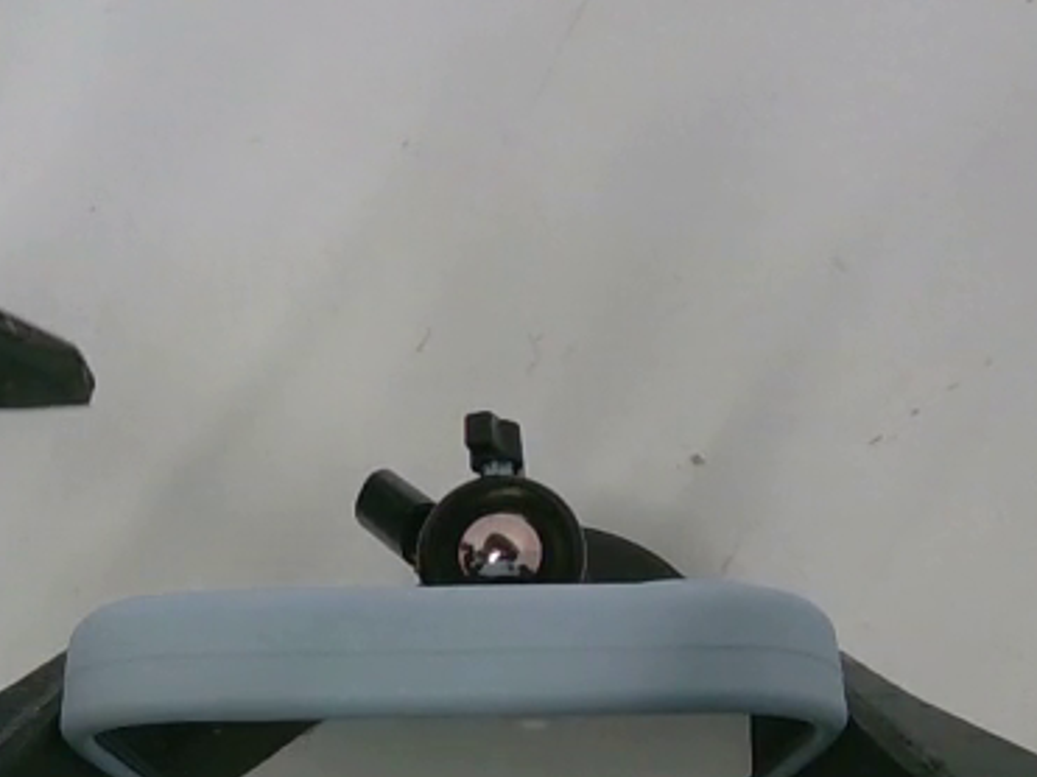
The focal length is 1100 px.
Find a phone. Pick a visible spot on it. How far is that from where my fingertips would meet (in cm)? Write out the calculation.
Where the fingertips would meet: at (456, 637), depth ≈ 14.9 cm
Phone: at (498, 742), depth ≈ 10.3 cm
Forward = object depth - fingertip depth = 10.3 - 14.9 = -4.6 cm
Right of the fingertips ≈ 0.4 cm
Down from the fingertips ≈ 0.5 cm
Straight-line distance = √(forward² + right² + down²) = √((-4.6)² + 0.4² + 0.5²) = 4.6 cm
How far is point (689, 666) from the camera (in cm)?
9.3
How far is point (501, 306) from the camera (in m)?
0.39
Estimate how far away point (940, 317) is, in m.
0.36
